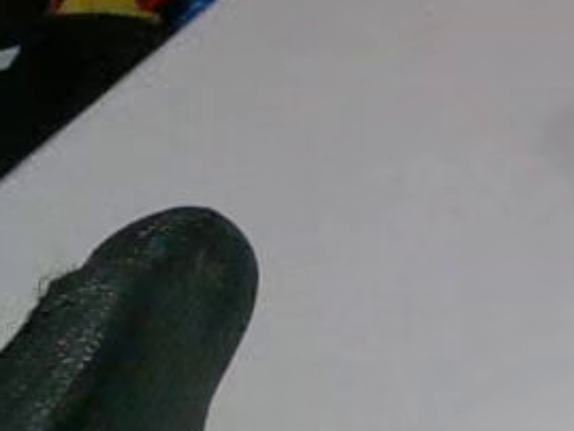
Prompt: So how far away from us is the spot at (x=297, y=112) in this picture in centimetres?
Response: 43.4 centimeters

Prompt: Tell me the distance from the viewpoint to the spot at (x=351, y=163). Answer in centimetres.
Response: 37.6 centimeters

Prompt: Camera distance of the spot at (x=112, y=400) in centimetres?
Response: 7.1 centimeters

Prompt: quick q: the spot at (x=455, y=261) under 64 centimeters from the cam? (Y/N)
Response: Y

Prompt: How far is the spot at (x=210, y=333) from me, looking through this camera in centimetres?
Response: 9.2 centimeters

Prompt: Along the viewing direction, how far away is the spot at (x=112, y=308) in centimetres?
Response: 7.8 centimeters

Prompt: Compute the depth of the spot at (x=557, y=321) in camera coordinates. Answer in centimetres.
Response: 26.1 centimeters

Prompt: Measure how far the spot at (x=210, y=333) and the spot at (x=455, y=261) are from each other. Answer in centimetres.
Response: 21.6 centimeters

